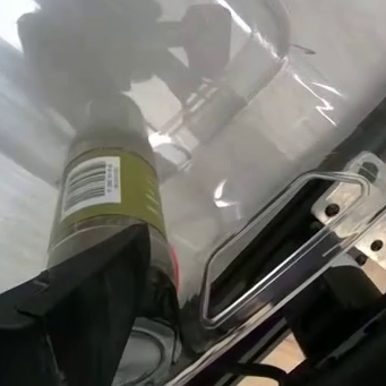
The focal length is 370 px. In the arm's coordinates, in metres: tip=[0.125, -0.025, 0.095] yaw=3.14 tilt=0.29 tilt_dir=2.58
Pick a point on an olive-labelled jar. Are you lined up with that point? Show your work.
Olive-labelled jar: at (104, 200)
Spot straight below the gripper: (217, 119)
Error right in the image ≈ -0.054 m
Error up in the image ≈ -0.003 m
Image right, in the arm's axes = (cos(yaw), sin(yaw)) = (cos(3.14), sin(3.14)) = (-1.000, 0.002)
Image up, in the arm's axes = (-sin(yaw), cos(yaw)) = (-0.002, -1.000)
Move = error right * image right + error up * image up = -0.054 * (-1.000, 0.002) + (-0.003) * (-0.002, -1.000) = (0.054, 0.003) m
Target = tip + move = (0.125, -0.025) + (0.054, 0.003) = (0.179, -0.022) m
Length of the move = sqrt(0.054^2 + 0.003^2) = 0.054 m
Lined up (within 0.02 m)? 0.054 >= 0.02, so no
